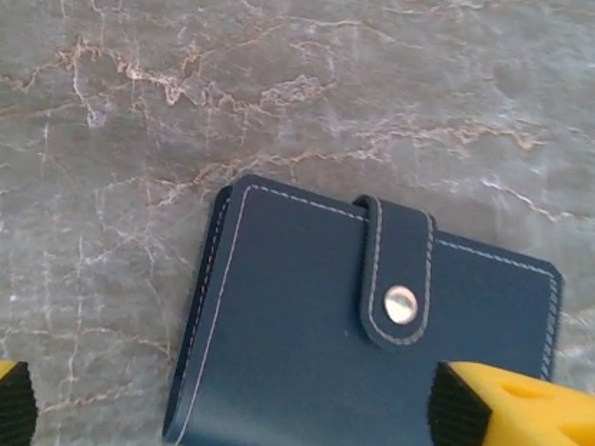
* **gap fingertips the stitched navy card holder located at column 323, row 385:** 6.7 cm
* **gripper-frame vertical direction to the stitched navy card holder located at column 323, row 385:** down
